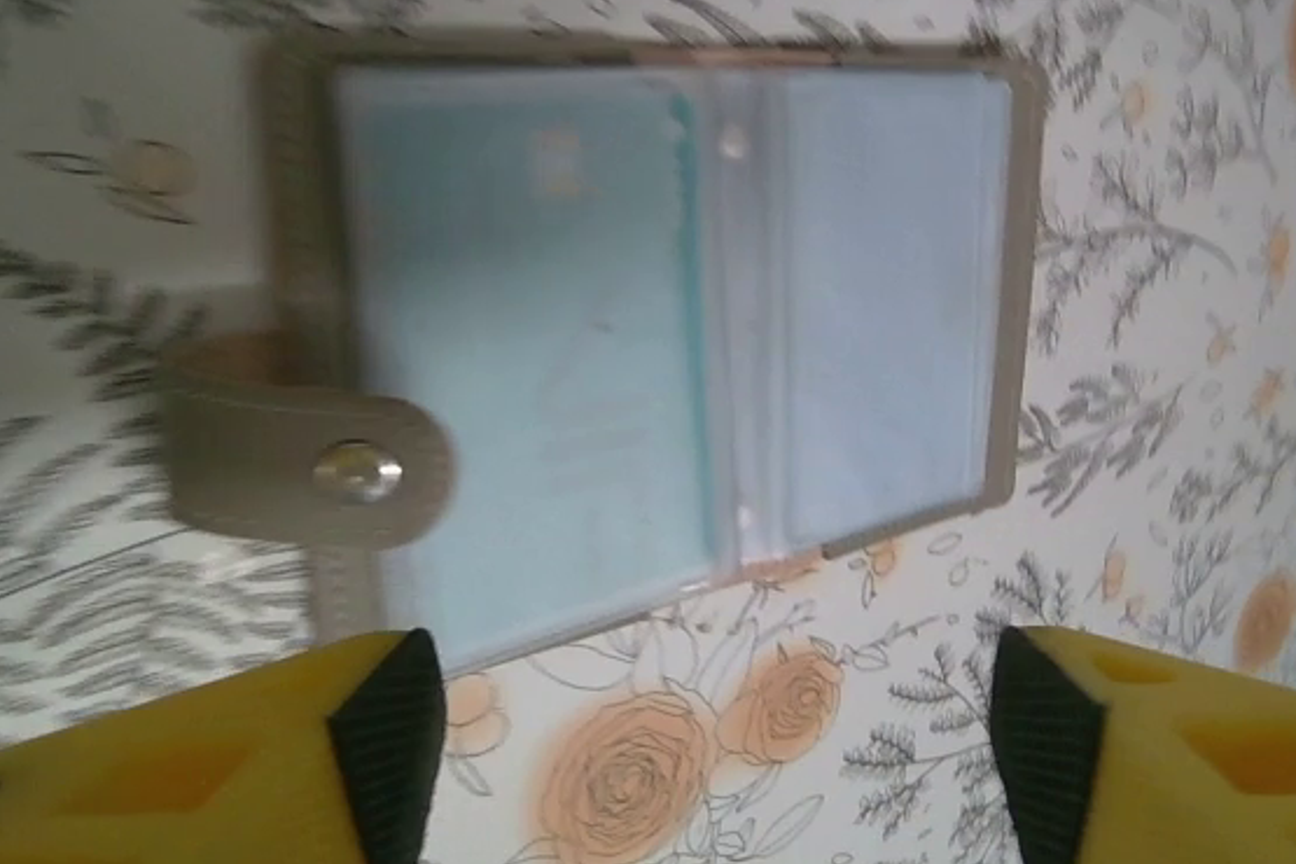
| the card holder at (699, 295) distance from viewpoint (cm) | 16 |
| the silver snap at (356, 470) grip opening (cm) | 1 |
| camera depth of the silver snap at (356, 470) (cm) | 12 |
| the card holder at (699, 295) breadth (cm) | 10 |
